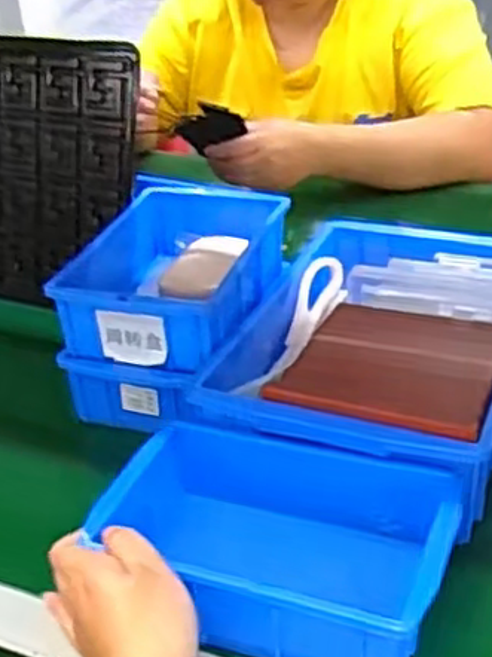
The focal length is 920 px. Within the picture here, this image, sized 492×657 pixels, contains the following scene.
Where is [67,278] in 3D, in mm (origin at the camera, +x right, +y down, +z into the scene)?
(-137, -37, 706)

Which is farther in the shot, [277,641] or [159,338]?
[159,338]

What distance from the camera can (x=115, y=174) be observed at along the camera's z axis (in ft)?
2.812

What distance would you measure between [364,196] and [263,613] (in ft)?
2.173

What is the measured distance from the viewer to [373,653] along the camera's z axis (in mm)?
479

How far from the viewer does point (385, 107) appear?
3.928ft

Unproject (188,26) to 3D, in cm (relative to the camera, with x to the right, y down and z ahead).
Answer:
(-8.0, -40.8, 127.9)

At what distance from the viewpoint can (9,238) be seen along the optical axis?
2.982 feet

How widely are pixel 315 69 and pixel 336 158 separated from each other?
0.222 metres

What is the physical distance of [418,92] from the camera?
1180 mm

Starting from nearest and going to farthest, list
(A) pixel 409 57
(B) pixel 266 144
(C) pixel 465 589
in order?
(C) pixel 465 589 < (B) pixel 266 144 < (A) pixel 409 57

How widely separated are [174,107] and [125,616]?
3.192 feet

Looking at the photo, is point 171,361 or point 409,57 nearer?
point 171,361

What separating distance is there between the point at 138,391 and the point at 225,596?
23.4cm

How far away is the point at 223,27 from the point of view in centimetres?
128.1

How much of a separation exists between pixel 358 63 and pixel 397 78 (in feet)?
0.180

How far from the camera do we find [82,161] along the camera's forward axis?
2.851 ft

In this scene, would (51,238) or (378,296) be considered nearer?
(378,296)

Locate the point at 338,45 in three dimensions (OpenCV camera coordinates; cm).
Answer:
(11.7, -36.2, 121.5)

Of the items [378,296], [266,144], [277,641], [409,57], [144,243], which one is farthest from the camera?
[409,57]

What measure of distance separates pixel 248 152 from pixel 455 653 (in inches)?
22.76

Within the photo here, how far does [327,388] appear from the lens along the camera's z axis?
663mm

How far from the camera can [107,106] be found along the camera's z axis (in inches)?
33.52
